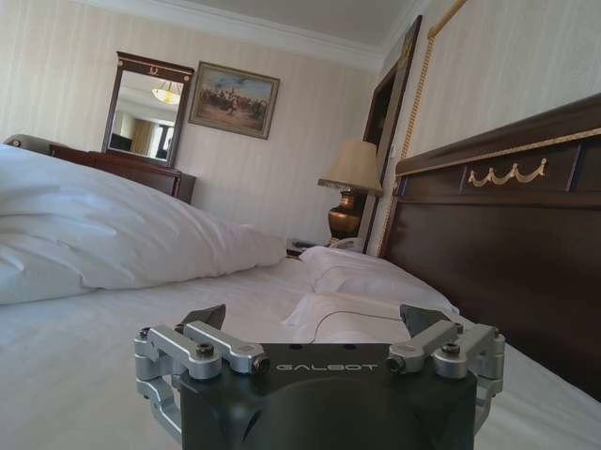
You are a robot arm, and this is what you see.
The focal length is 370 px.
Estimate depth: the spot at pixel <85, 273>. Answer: around 75.3 cm
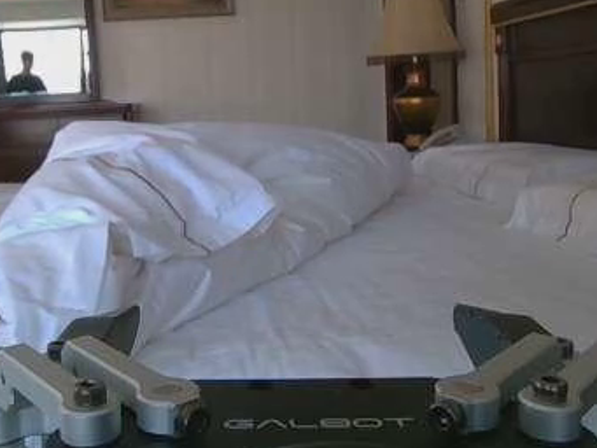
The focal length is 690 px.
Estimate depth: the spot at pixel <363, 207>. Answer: around 156.8 cm
